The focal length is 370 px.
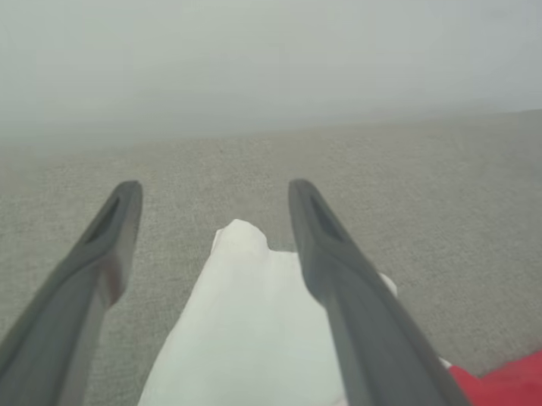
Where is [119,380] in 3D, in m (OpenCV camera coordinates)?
(-0.074, 0.087, 0.183)

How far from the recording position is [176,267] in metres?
0.232

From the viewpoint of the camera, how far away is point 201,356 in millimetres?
199

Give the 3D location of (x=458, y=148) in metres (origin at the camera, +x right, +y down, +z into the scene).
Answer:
(0.188, -0.056, 0.388)

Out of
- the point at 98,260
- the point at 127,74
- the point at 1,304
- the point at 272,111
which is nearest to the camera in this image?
the point at 98,260

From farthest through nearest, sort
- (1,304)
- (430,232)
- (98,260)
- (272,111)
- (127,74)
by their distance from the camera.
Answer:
(272,111)
(127,74)
(430,232)
(1,304)
(98,260)

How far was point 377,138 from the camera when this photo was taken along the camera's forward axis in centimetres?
37.8

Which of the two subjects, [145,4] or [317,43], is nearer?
[145,4]

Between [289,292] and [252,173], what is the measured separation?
113mm

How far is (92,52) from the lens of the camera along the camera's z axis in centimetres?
35.8

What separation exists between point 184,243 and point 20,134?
30.0 cm

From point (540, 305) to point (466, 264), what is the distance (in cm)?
4.8

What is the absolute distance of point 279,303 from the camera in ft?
0.743

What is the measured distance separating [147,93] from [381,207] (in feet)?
0.943

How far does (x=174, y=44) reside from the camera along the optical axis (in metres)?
0.381

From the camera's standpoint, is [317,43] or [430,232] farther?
[317,43]

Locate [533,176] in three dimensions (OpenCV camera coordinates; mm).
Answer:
(246, -26, 371)

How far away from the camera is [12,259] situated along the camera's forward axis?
8.48 inches

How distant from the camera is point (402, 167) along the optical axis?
347mm

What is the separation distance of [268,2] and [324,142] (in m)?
0.168

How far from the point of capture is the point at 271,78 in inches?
17.91

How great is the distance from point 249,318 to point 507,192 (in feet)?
0.867

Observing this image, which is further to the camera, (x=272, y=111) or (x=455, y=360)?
(x=272, y=111)
